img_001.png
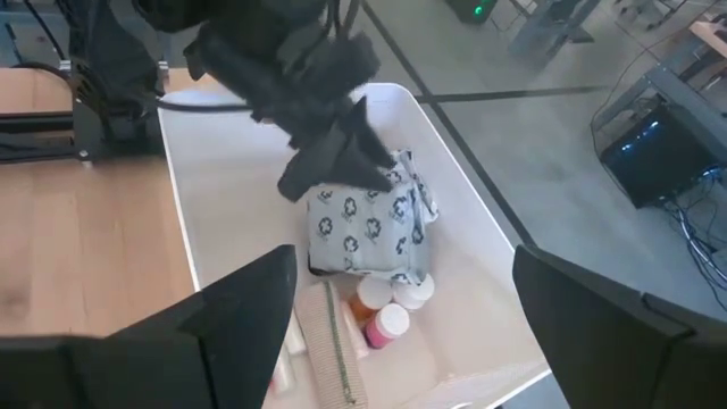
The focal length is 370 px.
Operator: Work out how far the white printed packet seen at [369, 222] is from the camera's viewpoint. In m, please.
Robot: 0.46 m or so.
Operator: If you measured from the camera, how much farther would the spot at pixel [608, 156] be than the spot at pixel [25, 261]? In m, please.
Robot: About 2.32 m.
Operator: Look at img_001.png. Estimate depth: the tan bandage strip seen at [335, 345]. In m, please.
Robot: The tan bandage strip seen at [335, 345] sits about 0.45 m away.
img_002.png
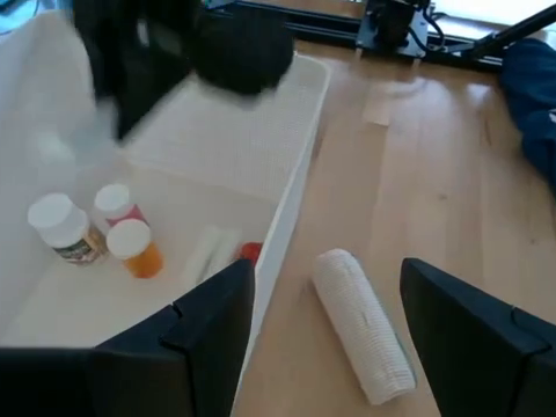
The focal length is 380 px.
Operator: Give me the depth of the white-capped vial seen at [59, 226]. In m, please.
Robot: The depth is 0.39 m.
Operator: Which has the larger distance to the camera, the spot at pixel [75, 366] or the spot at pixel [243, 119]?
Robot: The spot at pixel [243, 119] is deeper.
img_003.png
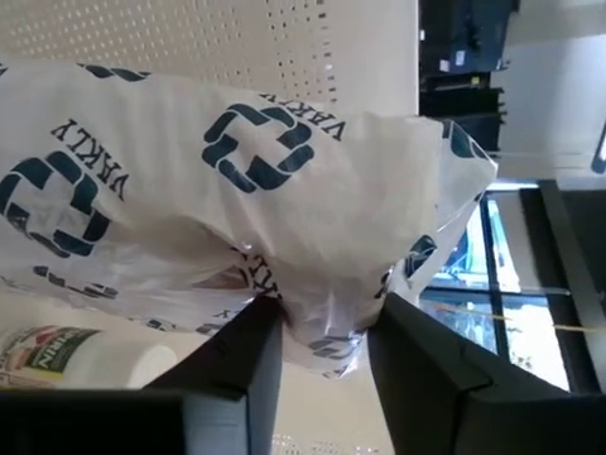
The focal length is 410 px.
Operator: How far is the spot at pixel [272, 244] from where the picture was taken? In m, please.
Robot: It's roughly 0.08 m from the lens.
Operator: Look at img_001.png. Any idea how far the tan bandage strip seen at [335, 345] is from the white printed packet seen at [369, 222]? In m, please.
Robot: Around 0.16 m, point to point.
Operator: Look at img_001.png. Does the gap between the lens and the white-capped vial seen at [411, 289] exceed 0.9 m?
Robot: No.
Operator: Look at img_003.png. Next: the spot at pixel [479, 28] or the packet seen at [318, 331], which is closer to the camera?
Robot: The closer one is the packet seen at [318, 331].
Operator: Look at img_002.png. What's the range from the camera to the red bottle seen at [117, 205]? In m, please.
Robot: Estimated at 0.43 m.
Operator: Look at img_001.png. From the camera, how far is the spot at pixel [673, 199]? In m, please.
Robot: I'd say 2.56 m.
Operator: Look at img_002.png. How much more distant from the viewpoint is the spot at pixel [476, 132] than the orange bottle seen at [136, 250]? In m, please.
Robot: Something like 0.20 m.
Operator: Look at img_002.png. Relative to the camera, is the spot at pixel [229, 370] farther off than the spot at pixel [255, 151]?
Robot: No.
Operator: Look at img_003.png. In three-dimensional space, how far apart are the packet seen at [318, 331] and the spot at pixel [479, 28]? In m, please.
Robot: Roughly 2.90 m in a straight line.
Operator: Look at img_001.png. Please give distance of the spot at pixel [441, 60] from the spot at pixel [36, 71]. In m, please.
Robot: Looks like 2.55 m.
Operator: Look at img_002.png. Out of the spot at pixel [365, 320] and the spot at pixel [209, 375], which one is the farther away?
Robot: Looks like the spot at pixel [365, 320].
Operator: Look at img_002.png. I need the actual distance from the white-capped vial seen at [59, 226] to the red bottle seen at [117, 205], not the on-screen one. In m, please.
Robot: They're about 0.06 m apart.
